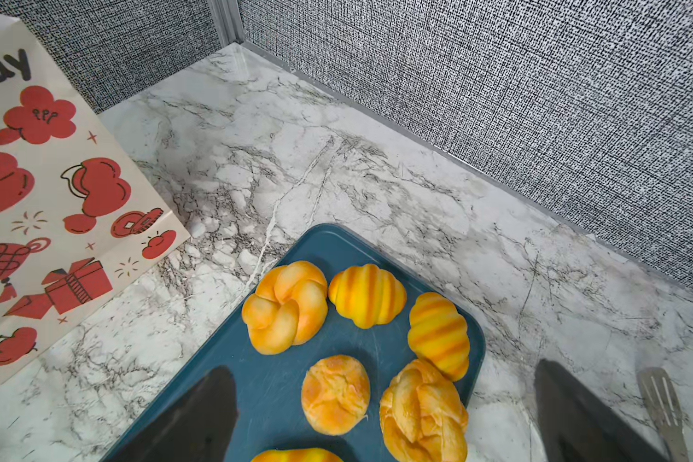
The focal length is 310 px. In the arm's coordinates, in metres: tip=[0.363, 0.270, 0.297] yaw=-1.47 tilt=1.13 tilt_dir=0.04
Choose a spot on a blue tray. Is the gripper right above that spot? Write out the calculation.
Blue tray: pixel (271, 423)
Going straight down, the gripper lands at: (353, 444)
Offset right in the image ≈ -0.083 m
Offset up in the image ≈ 0.015 m
Image right, in the arm's axes = (cos(yaw), sin(yaw)) = (cos(-1.47), sin(-1.47)) = (0.101, -0.995)
Image up, in the arm's axes = (-sin(yaw), cos(yaw)) = (0.995, 0.101)
Move = offset right × image right + offset up × image up = -0.083 × (0.101, -0.995) + 0.015 × (0.995, 0.101) = (0.007, 0.084) m
Goal = tip + move = (0.363, 0.270) + (0.007, 0.084) = (0.370, 0.354) m
Distance to move = √(0.007² + 0.084²) = 0.084 m
Lined up (within 0.02 m)? 0.084 ≥ 0.02, so no
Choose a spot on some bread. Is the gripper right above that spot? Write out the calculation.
Bread: pixel (336, 391)
Going straight down, the gripper lands at: (353, 444)
Offset right in the image ≈ -0.020 m
Offset up in the image ≈ 0.037 m
Image right, in the arm's axes = (cos(yaw), sin(yaw)) = (cos(-1.47), sin(-1.47)) = (0.101, -0.995)
Image up, in the arm's axes = (-sin(yaw), cos(yaw)) = (0.995, 0.101)
Move = offset right × image right + offset up × image up = -0.020 × (0.101, -0.995) + 0.037 × (0.995, 0.101) = (0.035, 0.024) m
Goal = tip + move = (0.363, 0.270) + (0.035, 0.024) = (0.398, 0.294) m
Distance to move = √(0.035² + 0.024²) = 0.042 m
Lined up (within 0.02 m)? 0.042 ≥ 0.02, so no
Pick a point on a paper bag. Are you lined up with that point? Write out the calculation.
Paper bag: pixel (66, 224)
Going straight down, the gripper lands at: (353, 444)
Offset right in the image ≈ -0.266 m
Offset up in the image ≈ 0.136 m
Image right, in the arm's axes = (cos(yaw), sin(yaw)) = (cos(-1.47), sin(-1.47)) = (0.101, -0.995)
Image up, in the arm's axes = (-sin(yaw), cos(yaw)) = (0.995, 0.101)
Move = offset right × image right + offset up × image up = -0.266 × (0.101, -0.995) + 0.136 × (0.995, 0.101) = (0.108, 0.278) m
Goal = tip + move = (0.363, 0.270) + (0.108, 0.278) = (0.471, 0.548) m
Distance to move = √(0.108² + 0.278²) = 0.298 m
Lined up (within 0.02 m)? 0.298 ≥ 0.02, so no
